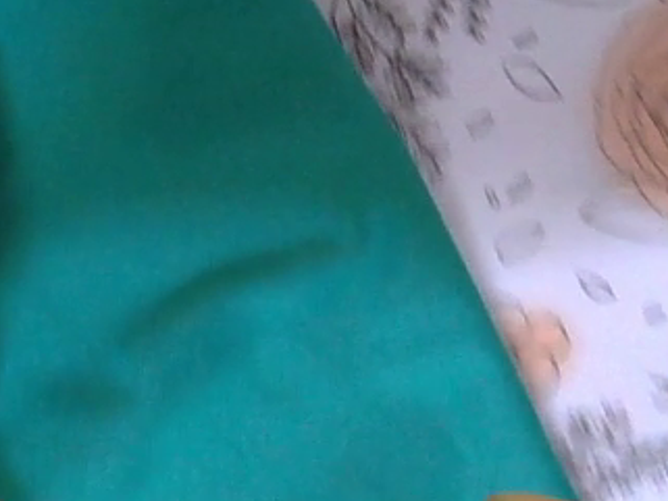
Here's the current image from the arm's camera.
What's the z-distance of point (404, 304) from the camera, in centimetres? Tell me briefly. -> From the viewpoint of this photo, point (404, 304) is 13.8 cm away.
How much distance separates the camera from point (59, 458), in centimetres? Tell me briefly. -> The estimated depth of point (59, 458) from the camera is 13.3 cm.
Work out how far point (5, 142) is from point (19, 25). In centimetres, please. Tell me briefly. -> Measured in 3D, the distance from point (5, 142) to point (19, 25) is 1.9 cm.
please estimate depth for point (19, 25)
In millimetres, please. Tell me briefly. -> The depth of point (19, 25) is 128 mm.
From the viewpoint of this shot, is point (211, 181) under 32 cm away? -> yep
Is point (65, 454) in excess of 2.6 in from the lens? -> yep
